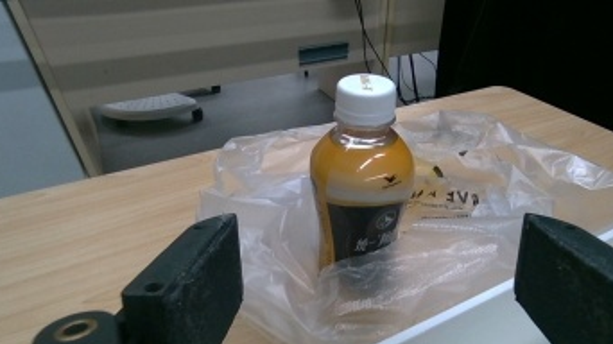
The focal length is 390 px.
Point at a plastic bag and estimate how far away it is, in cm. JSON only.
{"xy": [493, 176], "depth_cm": 35.9}
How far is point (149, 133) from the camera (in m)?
1.748
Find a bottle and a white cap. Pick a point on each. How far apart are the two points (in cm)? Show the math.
Bottle: at (361, 156), depth: about 19.8 cm
White cap: at (366, 92), depth: about 18.5 cm
Difference in the image plane: about 2.9 cm
Depth difference = 19.8 - 18.5 = 1.3 cm
Straight-line distance = sqrt(difference in the image plane^2 + depth difference^2) = sqrt(2.9^2 + 1.3^2) = 3.2 cm
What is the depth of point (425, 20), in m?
1.651
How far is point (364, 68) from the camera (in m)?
1.696
